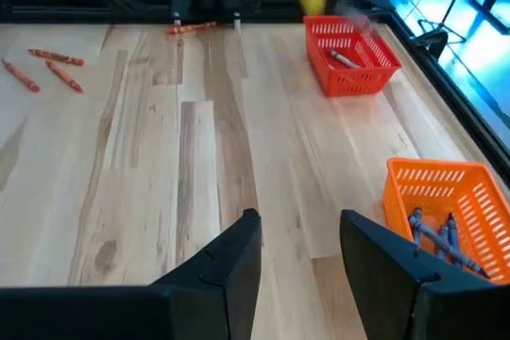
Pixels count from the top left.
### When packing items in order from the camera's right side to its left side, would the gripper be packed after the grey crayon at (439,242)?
Yes.

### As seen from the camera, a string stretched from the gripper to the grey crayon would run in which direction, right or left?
Right.

